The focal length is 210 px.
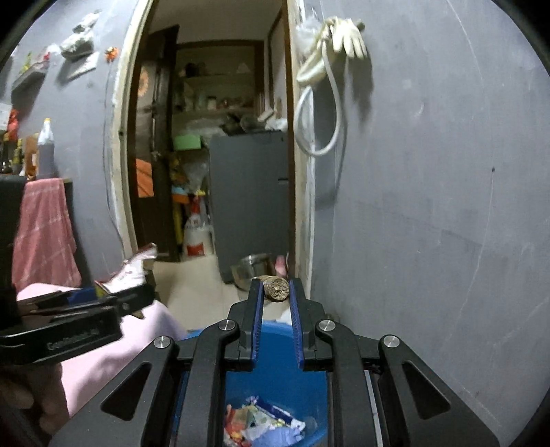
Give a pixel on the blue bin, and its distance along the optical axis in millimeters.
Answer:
(275, 344), 344 millimeters

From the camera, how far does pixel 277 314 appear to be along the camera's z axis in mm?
972

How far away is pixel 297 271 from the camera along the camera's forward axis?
911 mm

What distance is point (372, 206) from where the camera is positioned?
1.918 feet

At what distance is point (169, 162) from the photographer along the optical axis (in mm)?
1403

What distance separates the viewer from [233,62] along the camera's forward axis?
1.610m

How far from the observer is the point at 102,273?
658 millimetres

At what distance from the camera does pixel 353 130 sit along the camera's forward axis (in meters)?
0.622

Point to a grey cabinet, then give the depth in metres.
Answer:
(250,199), 1.124 metres

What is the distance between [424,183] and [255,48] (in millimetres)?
2132

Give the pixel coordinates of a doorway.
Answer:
(213, 137)

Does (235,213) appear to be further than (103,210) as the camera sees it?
Yes

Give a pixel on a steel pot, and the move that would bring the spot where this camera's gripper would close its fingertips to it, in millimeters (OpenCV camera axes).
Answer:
[249,270], offset (-114, 160, 866)

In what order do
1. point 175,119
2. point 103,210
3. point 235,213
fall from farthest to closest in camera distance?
point 175,119
point 235,213
point 103,210

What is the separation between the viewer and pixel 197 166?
175.4cm

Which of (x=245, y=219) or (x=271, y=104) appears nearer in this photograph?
(x=245, y=219)

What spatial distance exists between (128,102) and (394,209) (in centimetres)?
99.8

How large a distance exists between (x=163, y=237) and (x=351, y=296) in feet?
4.467

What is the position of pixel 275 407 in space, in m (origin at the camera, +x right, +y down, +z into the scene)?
(0.007, 0.408, 0.356)

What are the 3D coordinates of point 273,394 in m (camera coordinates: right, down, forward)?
(0.003, 0.366, 0.363)

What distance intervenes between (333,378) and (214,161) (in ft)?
3.569
